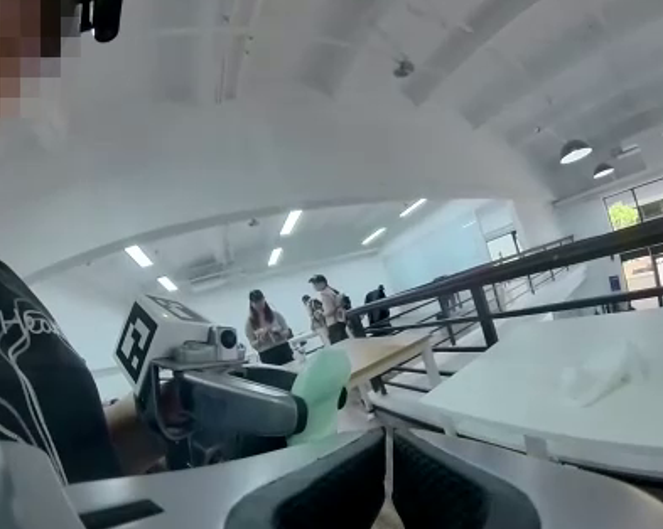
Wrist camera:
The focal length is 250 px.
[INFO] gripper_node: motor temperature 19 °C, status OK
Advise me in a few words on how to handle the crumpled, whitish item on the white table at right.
Pinch it gently from above.

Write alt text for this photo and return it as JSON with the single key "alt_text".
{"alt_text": "Wrist-camera view of a bright indoor space with tables, dark railings, ceiling lights and people standing in the background."}

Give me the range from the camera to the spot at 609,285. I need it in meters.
Depth: 4.96 m.

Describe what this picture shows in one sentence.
A wide-angle view of a bright white room with tables, black railings and several people in the background, with dark gripper jaws at the bottom edge and a device bearing a black-and-white square marker on the left.

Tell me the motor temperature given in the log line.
The motor temperature in the log is 19 °C.

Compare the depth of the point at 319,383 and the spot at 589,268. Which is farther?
The spot at 589,268 is farther.

